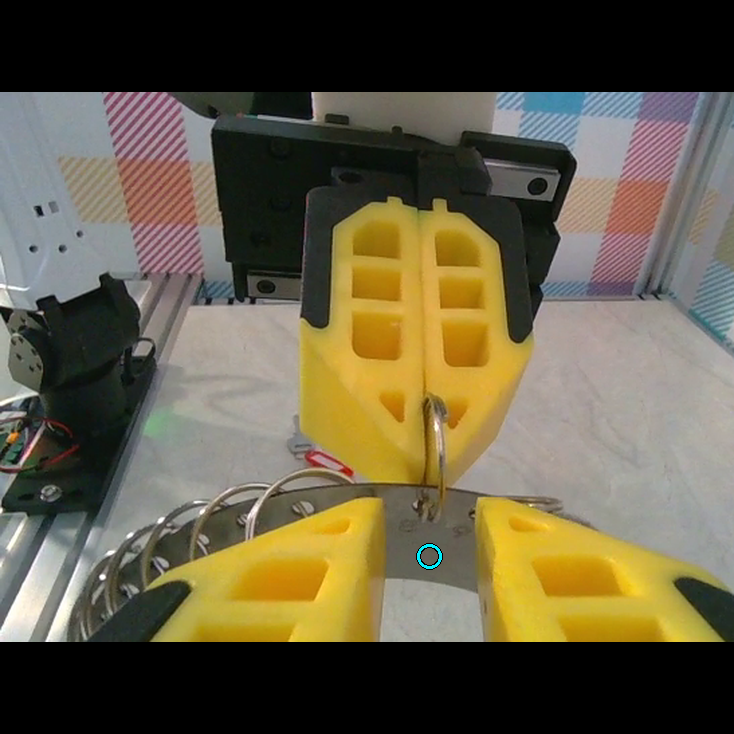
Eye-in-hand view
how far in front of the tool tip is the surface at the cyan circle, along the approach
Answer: 0.6 cm
